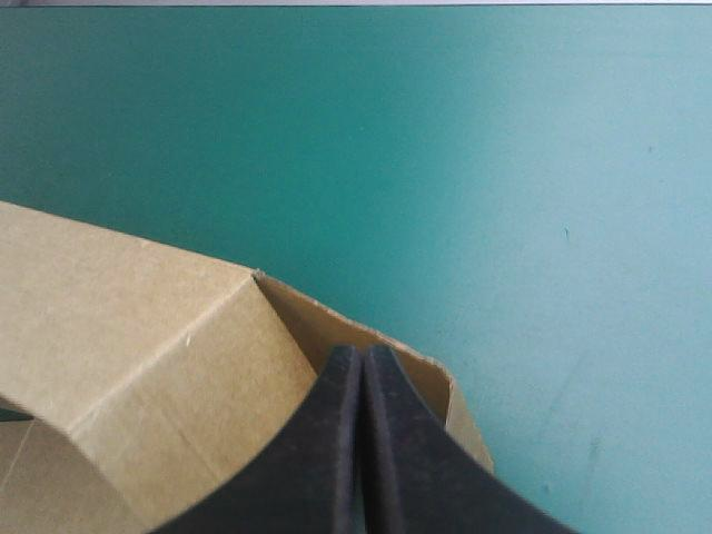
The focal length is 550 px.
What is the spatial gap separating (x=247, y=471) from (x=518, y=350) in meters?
0.34

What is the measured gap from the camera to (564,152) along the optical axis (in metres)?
0.44

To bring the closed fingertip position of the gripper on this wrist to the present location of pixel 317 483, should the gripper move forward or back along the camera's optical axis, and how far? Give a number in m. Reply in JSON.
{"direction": "back", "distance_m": 0.052}

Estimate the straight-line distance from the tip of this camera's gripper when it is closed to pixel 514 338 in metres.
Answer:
0.29

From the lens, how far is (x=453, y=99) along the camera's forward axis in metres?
0.49

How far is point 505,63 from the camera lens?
48.9 cm

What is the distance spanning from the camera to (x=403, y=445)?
0.264 ft

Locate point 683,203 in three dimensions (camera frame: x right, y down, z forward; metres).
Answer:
(0.235, -0.027, 0.396)

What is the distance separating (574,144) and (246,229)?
285 millimetres

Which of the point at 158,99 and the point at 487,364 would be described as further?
the point at 158,99

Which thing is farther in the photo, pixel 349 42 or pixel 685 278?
pixel 349 42

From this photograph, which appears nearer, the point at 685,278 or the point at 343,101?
the point at 685,278

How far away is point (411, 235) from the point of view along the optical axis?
44.6cm

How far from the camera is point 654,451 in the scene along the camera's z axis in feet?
1.11

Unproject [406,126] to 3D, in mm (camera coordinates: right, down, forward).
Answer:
(46, -103, 491)

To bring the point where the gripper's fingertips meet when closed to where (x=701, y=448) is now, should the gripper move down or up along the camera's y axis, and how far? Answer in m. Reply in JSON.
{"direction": "down", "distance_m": 0.092}

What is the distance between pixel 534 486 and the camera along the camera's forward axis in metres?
0.35

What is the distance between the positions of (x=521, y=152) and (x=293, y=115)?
0.22m

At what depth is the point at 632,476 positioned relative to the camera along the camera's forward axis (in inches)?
13.21

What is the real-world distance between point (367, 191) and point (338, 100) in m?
0.11

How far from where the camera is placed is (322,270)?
0.46m

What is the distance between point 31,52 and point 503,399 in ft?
2.28

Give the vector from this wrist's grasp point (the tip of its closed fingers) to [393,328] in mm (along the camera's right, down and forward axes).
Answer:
(28, 35, 295)

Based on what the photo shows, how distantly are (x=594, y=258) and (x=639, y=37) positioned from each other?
0.672 ft

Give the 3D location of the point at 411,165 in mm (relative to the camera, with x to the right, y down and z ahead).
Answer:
(48, -66, 473)
